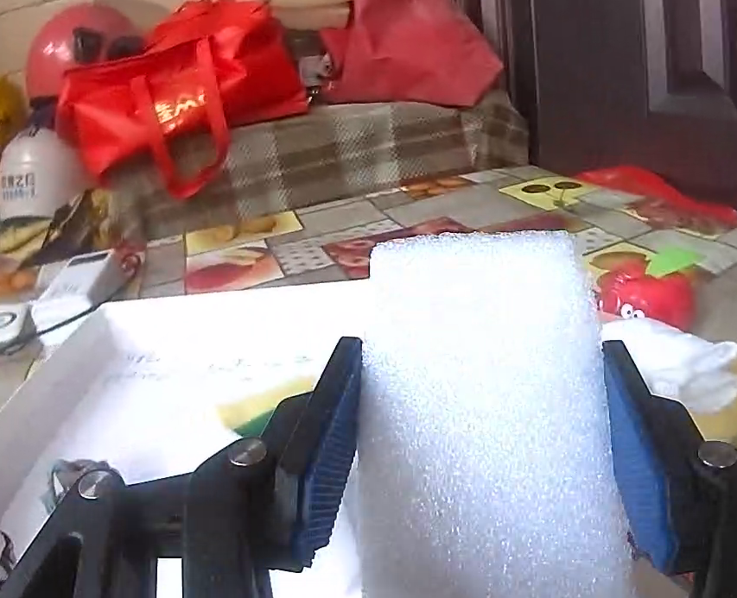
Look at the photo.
The white box near (79, 423) — depth?
Answer:
Around 32.4 centimetres.
Find the depth of the point at (673, 242).
Answer:
It's about 46.7 centimetres away.
quick q: the red strawberry plush near (647, 292) under 60 centimetres from the cam?
Answer:
Yep
Judging from the image, how far is the red strawberry plush near (647, 292) from the white box near (79, 423)?
Answer:
The distance is about 39.4 centimetres.
